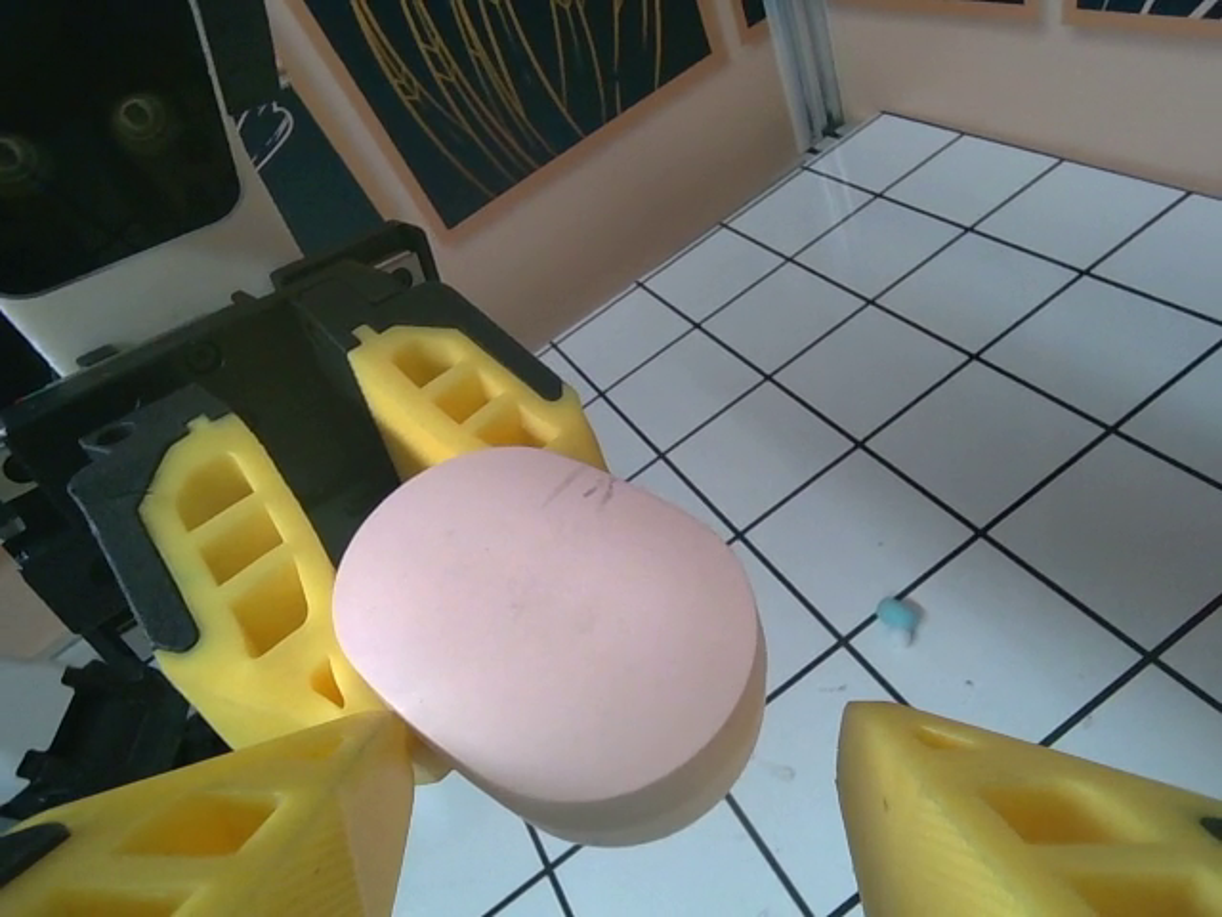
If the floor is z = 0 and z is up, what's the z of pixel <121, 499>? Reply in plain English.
It's 34.3 cm up.
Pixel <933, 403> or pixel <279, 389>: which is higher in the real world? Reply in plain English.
Pixel <279, 389> is higher.
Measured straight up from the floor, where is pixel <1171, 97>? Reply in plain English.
It's 5.9 cm up.
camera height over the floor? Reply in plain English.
It's 39.4 cm up.
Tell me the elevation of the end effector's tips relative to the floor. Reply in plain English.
The tips are 30.8 cm up.
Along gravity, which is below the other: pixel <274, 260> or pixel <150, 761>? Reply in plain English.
It's pixel <150, 761>.
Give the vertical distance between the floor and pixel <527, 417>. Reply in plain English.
Its height is 31.6 cm.
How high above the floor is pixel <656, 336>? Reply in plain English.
Its height is 0.0 cm.
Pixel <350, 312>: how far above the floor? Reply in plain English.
Its height is 33.3 cm.
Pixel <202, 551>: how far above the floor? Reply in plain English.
Its height is 33.5 cm.
